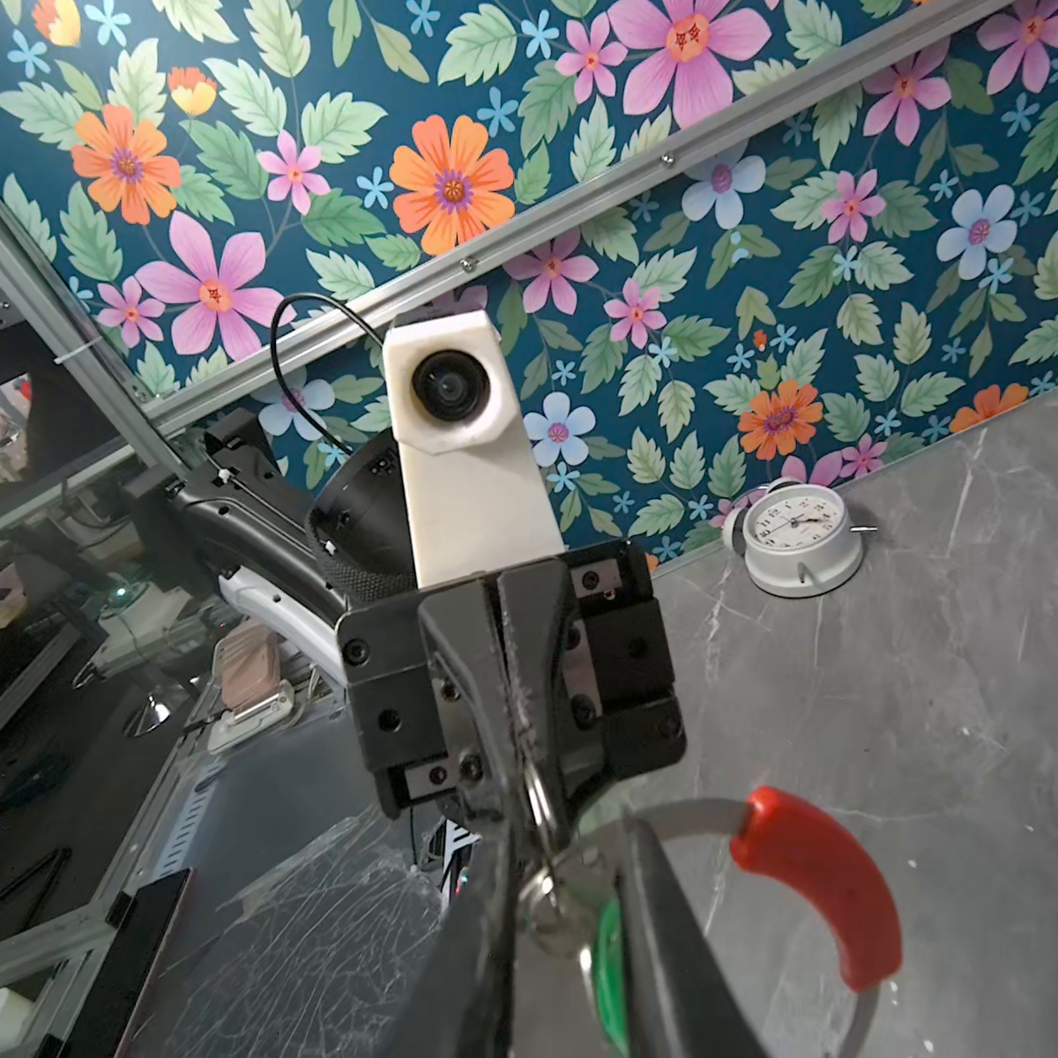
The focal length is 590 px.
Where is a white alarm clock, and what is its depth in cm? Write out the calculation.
Location: (797, 541)
Endpoints: (764, 494), (832, 588)
Apparent size = √((832 − 764)² + (588 − 494)²) = 116 px
Actual size ≈ 12.0 cm
Distance = focal length × actual size ÷ apparent size = 590 × 12.0 ÷ 116 = 61.0 cm
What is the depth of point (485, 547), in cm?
19.0
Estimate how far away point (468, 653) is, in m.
0.15
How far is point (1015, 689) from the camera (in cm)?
44.2
